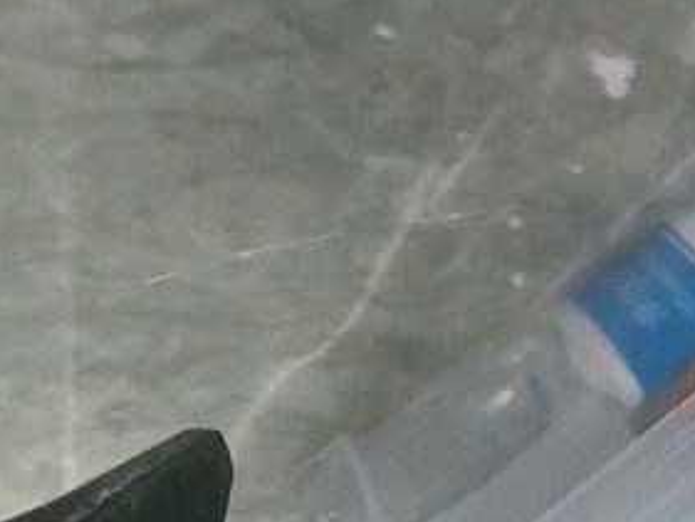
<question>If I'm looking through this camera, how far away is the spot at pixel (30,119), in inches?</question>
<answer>9.7 in</answer>
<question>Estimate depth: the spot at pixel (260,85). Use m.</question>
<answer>0.252 m</answer>
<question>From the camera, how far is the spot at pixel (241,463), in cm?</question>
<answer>26.6 cm</answer>
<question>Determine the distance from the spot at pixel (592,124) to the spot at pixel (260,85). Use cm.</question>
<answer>8.9 cm</answer>
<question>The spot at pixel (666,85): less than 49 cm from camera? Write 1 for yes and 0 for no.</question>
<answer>1</answer>
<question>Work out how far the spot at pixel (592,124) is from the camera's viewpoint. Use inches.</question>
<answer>10.4 in</answer>
